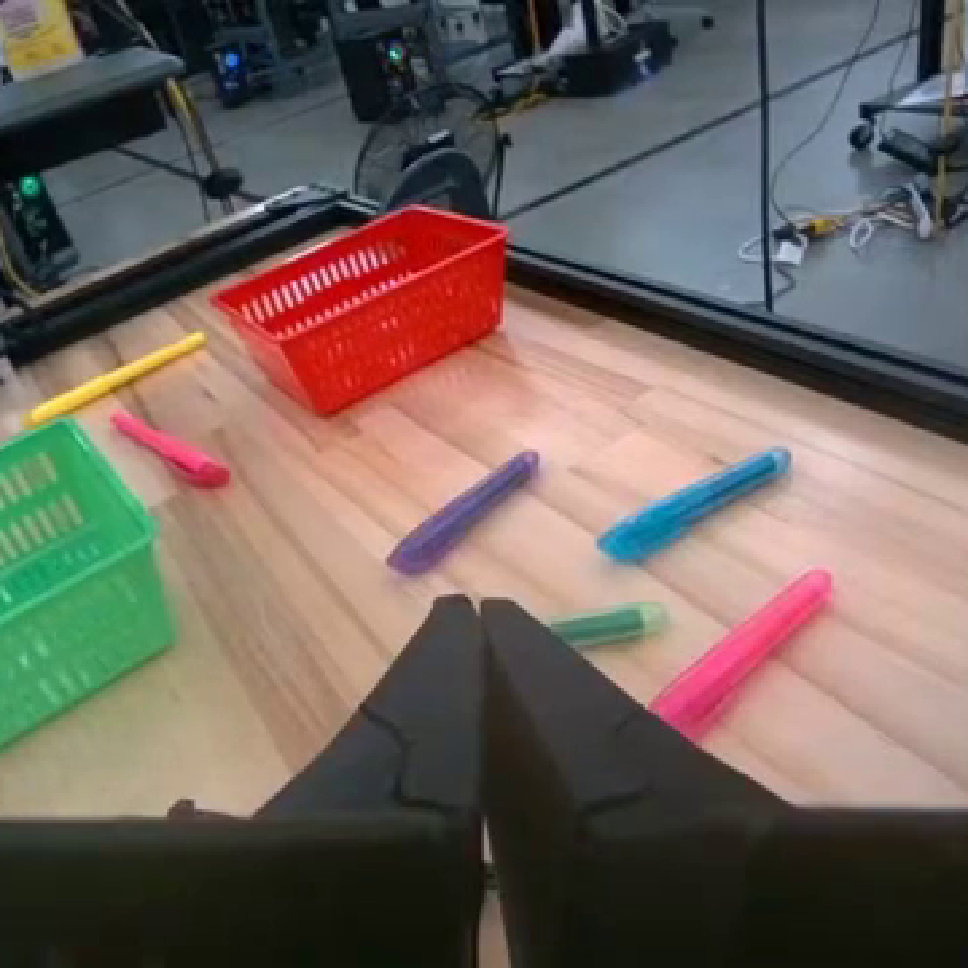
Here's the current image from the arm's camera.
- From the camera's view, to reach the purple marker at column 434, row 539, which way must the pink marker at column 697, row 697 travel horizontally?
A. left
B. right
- A
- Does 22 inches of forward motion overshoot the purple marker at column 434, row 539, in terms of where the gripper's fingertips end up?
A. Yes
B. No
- A
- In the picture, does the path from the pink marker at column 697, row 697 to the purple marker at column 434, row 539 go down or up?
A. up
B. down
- A
